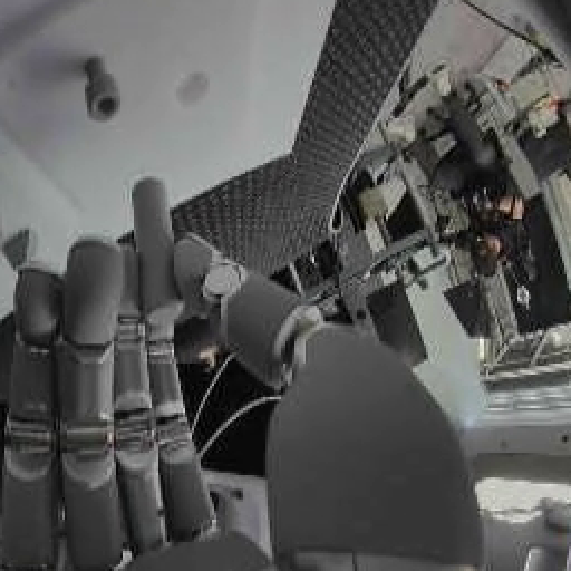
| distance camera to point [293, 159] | 28 centimeters |
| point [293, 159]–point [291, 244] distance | 25 centimeters |
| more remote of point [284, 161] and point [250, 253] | Point [250, 253] |
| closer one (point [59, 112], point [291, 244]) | Point [59, 112] |
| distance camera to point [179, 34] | 11 centimeters |
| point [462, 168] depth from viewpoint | 204 centimeters |
